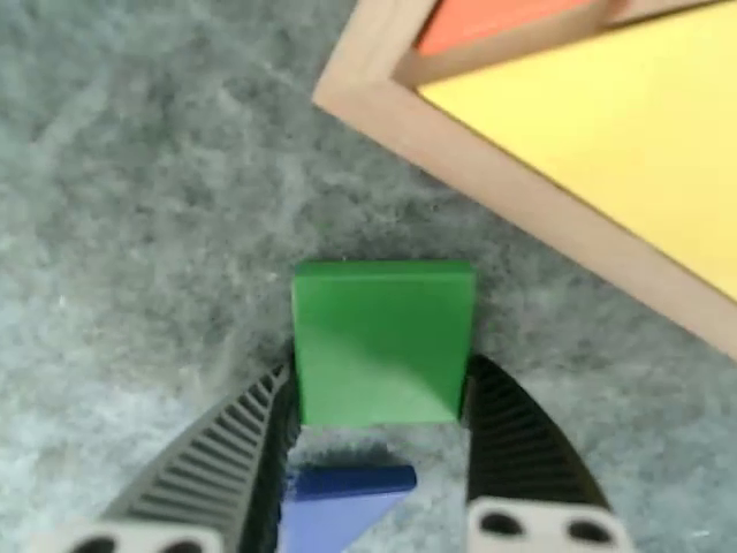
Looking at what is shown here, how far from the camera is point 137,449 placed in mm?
128

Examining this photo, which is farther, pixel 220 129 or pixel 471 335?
pixel 471 335

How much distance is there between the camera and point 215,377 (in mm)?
119

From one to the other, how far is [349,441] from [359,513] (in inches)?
0.68

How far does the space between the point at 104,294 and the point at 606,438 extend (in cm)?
12.5

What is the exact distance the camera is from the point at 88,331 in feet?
0.367

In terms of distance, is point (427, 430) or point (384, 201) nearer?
point (384, 201)

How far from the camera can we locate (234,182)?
3.90 inches

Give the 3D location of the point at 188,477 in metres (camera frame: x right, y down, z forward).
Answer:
(-0.028, 0.032, 0.083)

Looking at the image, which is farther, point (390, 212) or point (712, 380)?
point (712, 380)

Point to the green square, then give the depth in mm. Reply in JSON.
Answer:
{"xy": [381, 345], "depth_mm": 108}

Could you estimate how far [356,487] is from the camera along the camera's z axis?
128mm

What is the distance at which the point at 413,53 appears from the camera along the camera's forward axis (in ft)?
0.276

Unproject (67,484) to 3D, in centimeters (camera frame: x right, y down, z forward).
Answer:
(-7.6, 5.2, 13.2)

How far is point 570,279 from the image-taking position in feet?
0.372

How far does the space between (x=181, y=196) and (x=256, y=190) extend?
0.047ft

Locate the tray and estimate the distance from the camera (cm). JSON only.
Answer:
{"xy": [485, 160], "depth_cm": 9.2}

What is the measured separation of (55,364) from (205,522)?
6.3 centimetres

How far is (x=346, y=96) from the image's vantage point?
3.39 inches
